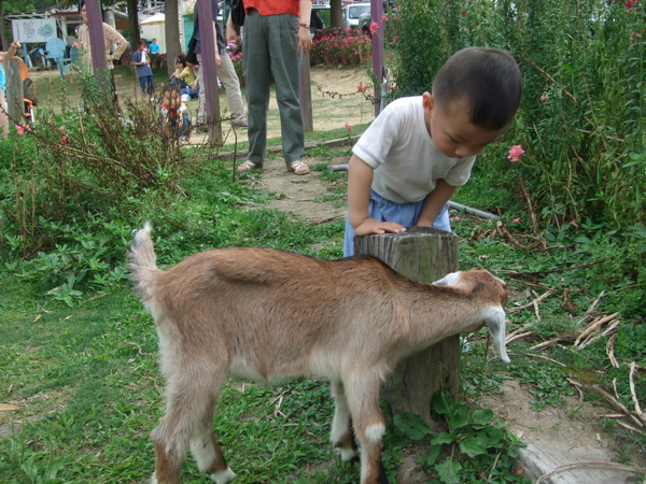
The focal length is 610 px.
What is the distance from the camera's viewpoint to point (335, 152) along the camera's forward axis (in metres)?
8.52

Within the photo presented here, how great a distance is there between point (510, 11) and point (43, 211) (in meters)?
4.61

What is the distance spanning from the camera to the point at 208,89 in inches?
338

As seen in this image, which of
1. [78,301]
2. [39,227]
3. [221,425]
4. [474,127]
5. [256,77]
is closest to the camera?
[474,127]

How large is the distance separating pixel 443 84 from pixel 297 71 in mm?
4775

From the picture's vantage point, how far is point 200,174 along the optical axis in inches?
262

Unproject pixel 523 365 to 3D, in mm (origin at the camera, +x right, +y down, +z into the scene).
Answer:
(1062, 652, 3252)

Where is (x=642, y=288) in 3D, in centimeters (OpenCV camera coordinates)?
(189, 28, 364)

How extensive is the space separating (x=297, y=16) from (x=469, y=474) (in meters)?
5.63

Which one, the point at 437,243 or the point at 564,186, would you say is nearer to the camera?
the point at 437,243

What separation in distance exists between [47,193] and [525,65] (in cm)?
425

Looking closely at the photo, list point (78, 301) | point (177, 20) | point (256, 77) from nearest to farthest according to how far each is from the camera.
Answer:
point (78, 301)
point (256, 77)
point (177, 20)

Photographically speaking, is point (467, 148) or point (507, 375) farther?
point (507, 375)

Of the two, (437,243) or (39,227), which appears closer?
(437,243)

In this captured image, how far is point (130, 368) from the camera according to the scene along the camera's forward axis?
3.53 m

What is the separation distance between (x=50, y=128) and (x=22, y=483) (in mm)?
3916

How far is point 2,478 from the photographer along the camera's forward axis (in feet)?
8.73

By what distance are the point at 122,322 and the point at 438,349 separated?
227cm

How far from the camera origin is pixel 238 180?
23.2ft

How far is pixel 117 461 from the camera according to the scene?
9.20ft

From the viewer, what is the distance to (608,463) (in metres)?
2.50

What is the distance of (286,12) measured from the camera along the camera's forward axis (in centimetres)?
675

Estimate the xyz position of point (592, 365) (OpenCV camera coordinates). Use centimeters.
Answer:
(142, 65, 324)
